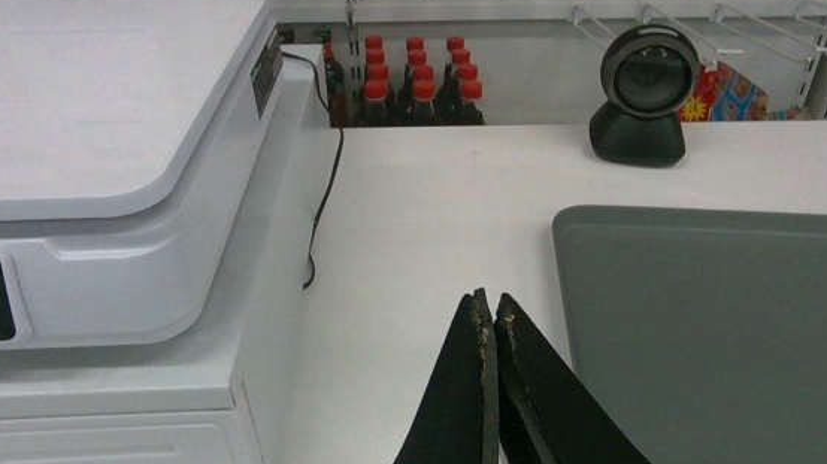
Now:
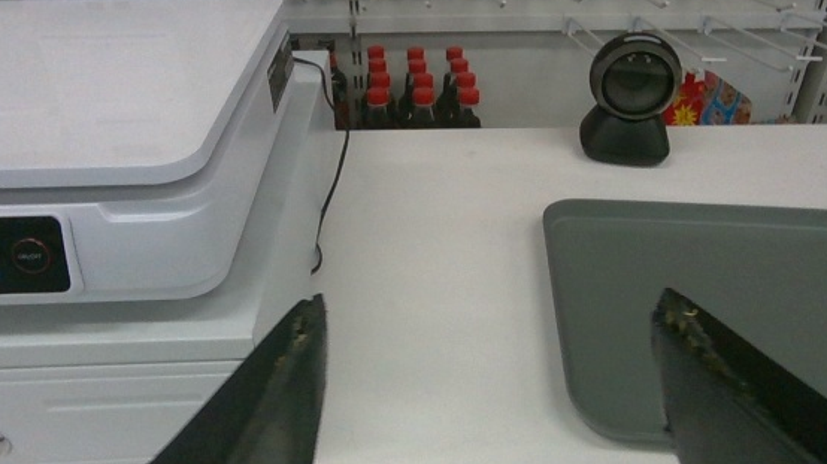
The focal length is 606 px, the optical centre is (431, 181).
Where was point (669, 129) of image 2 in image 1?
[684, 126]
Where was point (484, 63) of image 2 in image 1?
[486, 53]
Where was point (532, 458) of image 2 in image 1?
out of view
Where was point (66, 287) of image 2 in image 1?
[11, 334]
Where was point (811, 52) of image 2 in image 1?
[826, 41]
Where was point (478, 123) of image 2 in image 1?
[481, 117]
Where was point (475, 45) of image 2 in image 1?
[477, 34]
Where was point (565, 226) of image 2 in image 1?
[575, 234]
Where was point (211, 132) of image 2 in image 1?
[179, 151]
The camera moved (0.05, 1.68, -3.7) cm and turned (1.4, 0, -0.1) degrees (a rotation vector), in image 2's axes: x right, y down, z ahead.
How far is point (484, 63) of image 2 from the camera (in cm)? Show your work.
Match in image 1: (486, 53)
Lens distortion: small
Without the rotation = (486, 53) rotated by (-1.4, 0, 0.1) degrees = (486, 68)
Shift in y = 68 - 63 = 5 px, too small to triangulate
Depth by eye: about 113.5 cm
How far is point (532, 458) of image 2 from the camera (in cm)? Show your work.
Match in image 1: out of view, so can't triangulate
Depth by eye: about 34.5 cm
